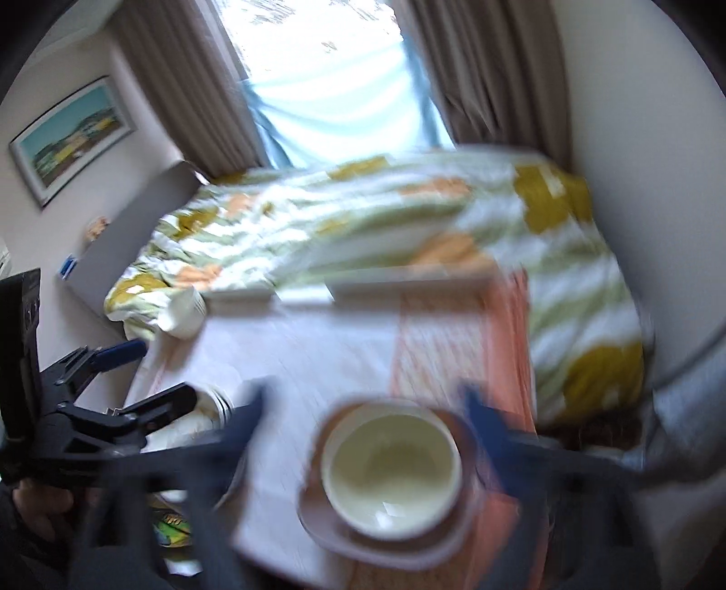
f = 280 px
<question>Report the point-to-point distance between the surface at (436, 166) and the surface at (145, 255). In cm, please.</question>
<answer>137 centimetres</answer>
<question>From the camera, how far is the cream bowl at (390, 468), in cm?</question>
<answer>23 centimetres</answer>
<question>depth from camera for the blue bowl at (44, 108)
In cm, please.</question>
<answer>I can't spot any blue bowl.</answer>
